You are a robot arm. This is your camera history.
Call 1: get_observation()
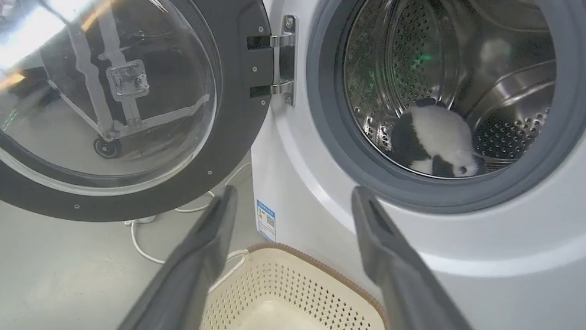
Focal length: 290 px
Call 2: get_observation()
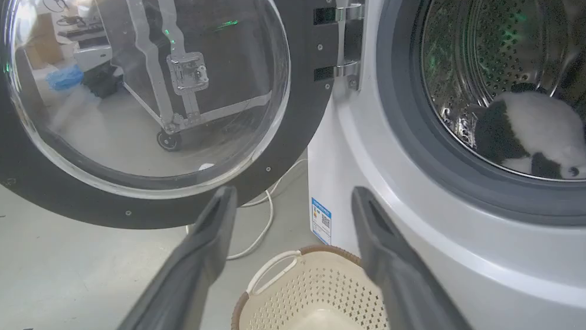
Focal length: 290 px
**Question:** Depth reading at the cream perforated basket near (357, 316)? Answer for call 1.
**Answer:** about 496 mm

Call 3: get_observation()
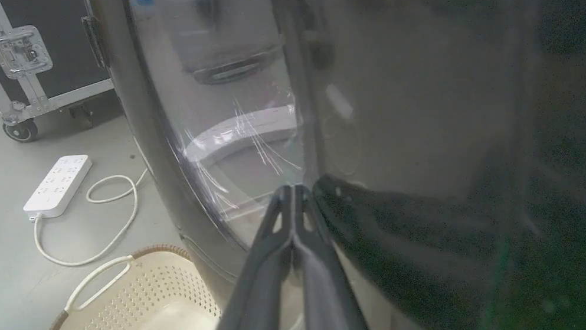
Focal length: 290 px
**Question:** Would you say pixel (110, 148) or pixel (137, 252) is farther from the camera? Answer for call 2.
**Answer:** pixel (137, 252)

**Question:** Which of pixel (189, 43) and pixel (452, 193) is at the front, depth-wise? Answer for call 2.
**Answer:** pixel (189, 43)

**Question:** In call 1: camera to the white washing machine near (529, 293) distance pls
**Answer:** about 312 mm

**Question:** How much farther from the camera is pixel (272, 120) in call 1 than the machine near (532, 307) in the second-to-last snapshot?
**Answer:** 237 mm

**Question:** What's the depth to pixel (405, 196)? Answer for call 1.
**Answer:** about 414 mm

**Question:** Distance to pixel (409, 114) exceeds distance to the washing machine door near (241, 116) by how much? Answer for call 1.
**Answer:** about 120 mm

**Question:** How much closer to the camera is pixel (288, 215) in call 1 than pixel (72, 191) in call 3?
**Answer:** 175 mm

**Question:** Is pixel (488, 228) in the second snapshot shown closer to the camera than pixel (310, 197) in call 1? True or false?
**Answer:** true

